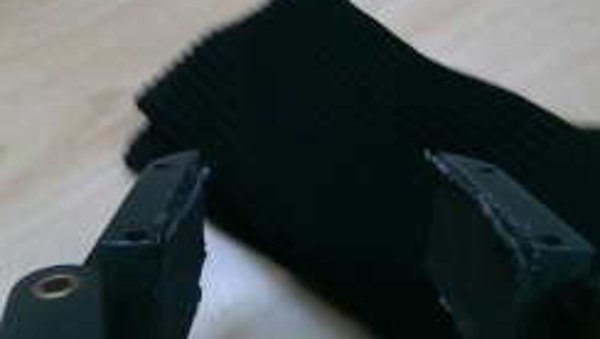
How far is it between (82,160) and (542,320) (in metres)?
0.121

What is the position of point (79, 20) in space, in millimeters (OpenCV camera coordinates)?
(-74, -50, 175)

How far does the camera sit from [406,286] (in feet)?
0.362

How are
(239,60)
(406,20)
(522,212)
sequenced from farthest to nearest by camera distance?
(406,20)
(239,60)
(522,212)

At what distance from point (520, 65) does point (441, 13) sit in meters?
0.031

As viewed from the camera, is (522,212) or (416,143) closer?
(522,212)

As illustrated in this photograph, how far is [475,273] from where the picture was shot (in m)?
0.085

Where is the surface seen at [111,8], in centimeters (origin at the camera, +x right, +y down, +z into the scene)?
(-6.5, -5.5, 17.9)

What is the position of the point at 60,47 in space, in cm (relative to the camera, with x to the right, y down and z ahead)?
(-7.8, -4.0, 16.8)

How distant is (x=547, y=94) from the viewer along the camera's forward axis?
0.540 feet

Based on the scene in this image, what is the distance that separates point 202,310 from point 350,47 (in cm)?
8.9

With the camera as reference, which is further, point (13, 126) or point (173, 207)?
point (13, 126)

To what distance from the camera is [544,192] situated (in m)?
0.130

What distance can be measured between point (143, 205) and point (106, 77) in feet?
0.311

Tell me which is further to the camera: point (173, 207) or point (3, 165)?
point (3, 165)

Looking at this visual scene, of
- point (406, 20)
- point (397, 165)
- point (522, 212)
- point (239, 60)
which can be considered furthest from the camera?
point (406, 20)

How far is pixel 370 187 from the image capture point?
130mm

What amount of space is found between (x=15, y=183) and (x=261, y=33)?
84 mm

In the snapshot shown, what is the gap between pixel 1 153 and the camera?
14.6 cm

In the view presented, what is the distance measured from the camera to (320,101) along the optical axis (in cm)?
15.1

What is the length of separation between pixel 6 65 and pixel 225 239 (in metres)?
0.097

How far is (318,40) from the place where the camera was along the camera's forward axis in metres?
0.165

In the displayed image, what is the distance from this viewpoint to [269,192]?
12.8 cm
